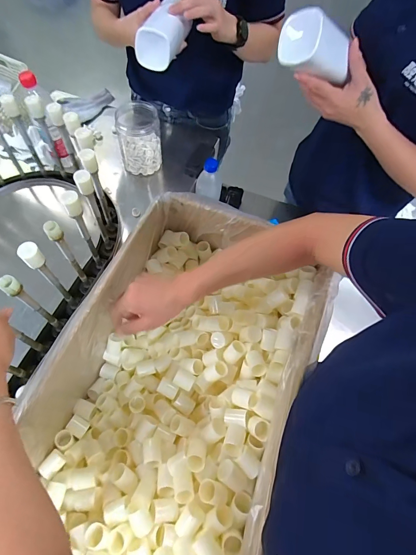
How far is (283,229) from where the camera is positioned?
432 mm

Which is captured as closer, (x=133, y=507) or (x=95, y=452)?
(x=133, y=507)

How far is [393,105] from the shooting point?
50.4 centimetres

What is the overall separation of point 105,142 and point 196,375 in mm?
675

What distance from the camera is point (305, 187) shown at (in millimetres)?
769

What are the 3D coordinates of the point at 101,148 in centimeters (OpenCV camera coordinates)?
(-29.9, -35.8, 83.1)

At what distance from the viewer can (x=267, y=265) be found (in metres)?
0.44

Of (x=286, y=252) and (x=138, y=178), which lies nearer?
(x=286, y=252)

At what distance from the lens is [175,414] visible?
19.93 inches

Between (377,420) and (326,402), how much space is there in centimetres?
5.4

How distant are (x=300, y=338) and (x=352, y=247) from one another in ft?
0.53

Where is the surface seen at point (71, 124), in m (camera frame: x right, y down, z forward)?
(-0.249, -0.278, 0.537)

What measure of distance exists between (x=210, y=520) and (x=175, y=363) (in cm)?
22.5

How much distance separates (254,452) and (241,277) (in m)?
0.25

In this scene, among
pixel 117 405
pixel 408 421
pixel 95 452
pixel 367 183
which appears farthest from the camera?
pixel 367 183

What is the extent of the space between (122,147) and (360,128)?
1.657 feet

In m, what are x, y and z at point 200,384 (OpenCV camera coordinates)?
(-0.015, 0.180, 0.525)

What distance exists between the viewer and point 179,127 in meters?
0.88

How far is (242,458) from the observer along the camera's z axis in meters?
0.44

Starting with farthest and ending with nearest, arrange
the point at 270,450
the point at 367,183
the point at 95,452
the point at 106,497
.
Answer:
the point at 367,183
the point at 95,452
the point at 106,497
the point at 270,450

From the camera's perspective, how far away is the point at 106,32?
2.190ft

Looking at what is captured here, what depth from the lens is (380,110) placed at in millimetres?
506
